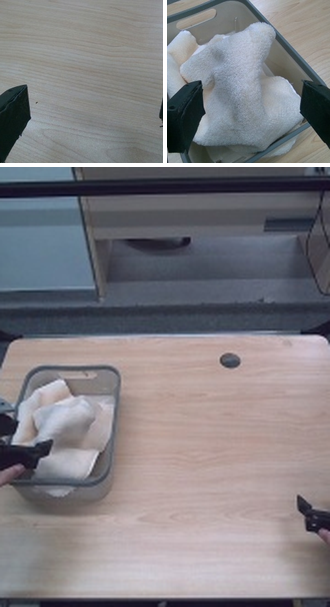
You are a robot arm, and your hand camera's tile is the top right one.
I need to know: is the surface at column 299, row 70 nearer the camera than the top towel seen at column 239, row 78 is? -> nope
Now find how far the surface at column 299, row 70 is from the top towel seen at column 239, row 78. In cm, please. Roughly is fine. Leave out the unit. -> 12
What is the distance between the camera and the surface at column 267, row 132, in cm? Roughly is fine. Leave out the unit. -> 14
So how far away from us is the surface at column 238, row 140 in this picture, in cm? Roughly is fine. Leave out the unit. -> 14
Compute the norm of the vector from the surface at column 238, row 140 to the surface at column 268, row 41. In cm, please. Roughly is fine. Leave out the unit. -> 11
